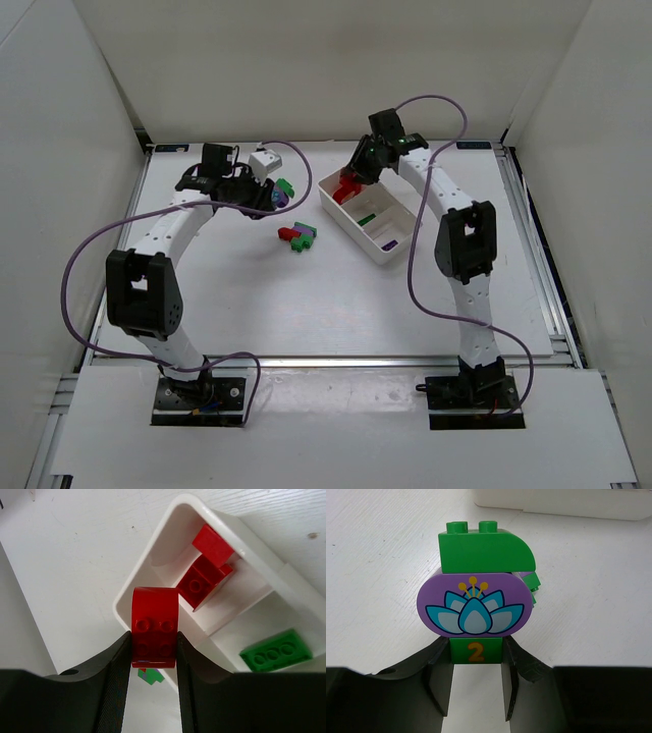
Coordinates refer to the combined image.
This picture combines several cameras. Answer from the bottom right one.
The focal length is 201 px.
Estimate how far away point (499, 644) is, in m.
0.13
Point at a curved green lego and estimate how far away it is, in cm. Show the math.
Pixel: (486, 552)
Opposite edges: (440, 547), (528, 546)
Apparent span = sqrt((528 - 440)^2 + (547 - 546)^2) = 88 px
Actual span ≈ 4.4 cm
Depth = focal length * actual span / apparent span = 201 * 4.4 / 88 = 10.1 cm
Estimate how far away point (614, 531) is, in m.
0.30
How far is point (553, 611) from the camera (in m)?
0.30
